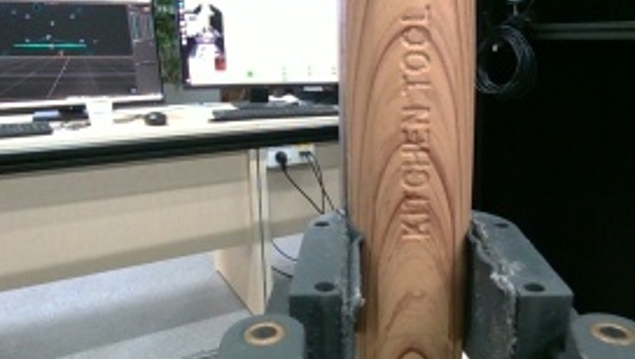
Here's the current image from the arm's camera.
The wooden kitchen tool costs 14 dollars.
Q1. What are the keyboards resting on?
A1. The desk

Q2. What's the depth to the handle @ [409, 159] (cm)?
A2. Depth: 9.4 cm.

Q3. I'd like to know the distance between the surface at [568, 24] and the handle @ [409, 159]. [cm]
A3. That's roughly 127.6 cm.

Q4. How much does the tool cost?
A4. 14 dollars

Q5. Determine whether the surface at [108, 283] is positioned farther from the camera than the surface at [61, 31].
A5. Yes

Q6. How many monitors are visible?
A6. Two

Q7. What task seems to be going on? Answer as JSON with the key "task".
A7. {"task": "gripping a wooden kitchen tool"}

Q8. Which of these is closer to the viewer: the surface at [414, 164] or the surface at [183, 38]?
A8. The surface at [414, 164].

